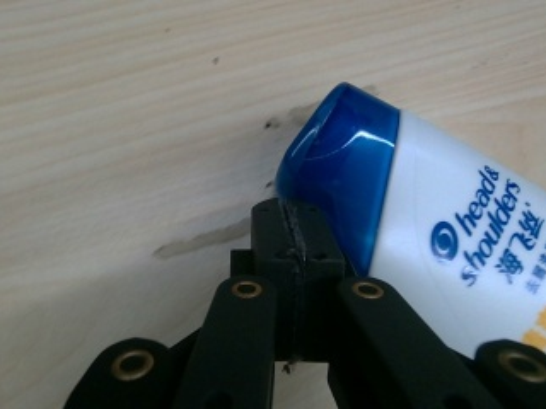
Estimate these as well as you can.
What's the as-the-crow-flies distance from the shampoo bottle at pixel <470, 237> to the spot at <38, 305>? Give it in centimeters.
12.9
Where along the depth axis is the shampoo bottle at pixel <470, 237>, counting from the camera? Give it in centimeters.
10.7
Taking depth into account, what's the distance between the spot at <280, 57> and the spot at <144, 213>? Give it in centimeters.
8.6
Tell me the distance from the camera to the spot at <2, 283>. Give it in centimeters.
11.0
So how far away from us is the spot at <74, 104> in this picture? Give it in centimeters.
13.5
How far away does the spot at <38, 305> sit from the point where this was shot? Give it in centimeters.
10.9
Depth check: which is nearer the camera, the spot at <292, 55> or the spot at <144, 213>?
spot at <144, 213>
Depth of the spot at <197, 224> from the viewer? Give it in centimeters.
12.5
